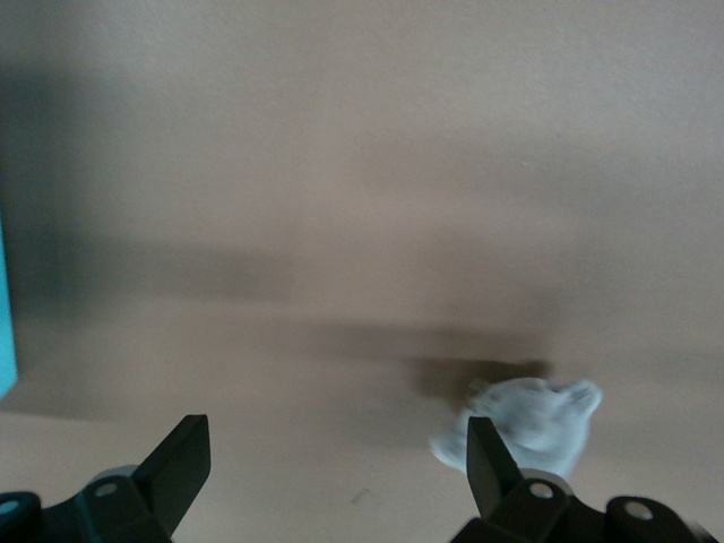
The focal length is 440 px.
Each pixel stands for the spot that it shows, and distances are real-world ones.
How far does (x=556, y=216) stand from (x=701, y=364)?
0.604ft

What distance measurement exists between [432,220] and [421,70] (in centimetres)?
8.7

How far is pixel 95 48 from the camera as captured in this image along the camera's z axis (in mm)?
230

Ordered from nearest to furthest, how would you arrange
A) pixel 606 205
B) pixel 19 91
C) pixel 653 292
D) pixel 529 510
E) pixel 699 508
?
1. pixel 529 510
2. pixel 19 91
3. pixel 606 205
4. pixel 653 292
5. pixel 699 508

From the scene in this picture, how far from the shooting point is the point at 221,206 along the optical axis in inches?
10.50

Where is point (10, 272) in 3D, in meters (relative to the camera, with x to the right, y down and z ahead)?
(-0.223, -0.003, 0.273)

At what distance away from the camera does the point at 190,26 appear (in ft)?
0.751

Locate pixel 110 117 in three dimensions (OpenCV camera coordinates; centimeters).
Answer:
(-14.3, -8.9, 24.3)

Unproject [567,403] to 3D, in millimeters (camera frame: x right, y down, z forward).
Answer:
(138, 87, 298)

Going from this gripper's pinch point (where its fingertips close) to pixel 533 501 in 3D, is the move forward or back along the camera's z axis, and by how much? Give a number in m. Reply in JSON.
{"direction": "back", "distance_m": 0.064}

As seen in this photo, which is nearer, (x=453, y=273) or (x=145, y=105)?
(x=145, y=105)

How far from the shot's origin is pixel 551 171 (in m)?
0.272

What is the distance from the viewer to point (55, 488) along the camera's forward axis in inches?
13.53

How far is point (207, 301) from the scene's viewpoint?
29.1 centimetres

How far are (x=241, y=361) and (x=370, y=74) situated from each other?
0.677 feet

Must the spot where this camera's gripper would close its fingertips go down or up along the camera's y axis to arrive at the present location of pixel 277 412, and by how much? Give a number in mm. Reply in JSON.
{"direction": "down", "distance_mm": 40}

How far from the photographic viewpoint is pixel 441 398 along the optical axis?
0.334m

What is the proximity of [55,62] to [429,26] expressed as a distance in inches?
7.89

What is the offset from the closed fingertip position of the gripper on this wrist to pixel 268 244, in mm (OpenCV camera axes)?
(-51, -82, 114)

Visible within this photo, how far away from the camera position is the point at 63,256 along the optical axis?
0.891 feet

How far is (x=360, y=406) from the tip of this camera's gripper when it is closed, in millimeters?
172

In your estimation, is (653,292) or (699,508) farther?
(699,508)

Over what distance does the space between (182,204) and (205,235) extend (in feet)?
0.075

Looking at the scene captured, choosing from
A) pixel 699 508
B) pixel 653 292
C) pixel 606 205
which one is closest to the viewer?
pixel 606 205

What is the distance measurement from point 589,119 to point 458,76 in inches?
3.35

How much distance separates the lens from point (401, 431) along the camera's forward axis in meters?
0.344
